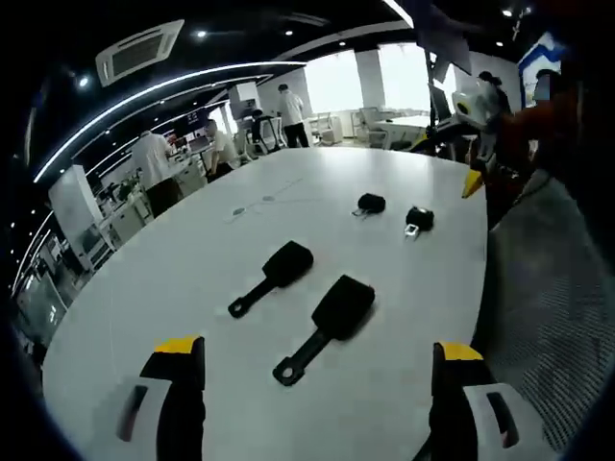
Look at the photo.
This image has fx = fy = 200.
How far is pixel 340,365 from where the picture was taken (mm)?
Estimated at 198 mm.
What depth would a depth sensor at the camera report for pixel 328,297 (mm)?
That's 238 mm.
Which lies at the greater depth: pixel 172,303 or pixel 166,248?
Pixel 166,248, it's more distant.
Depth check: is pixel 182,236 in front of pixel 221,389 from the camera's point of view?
no
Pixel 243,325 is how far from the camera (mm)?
It's roughly 255 mm from the lens.
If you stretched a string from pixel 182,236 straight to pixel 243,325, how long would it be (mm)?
About 370 mm apart.
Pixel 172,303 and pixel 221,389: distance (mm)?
I'd say 200 mm.
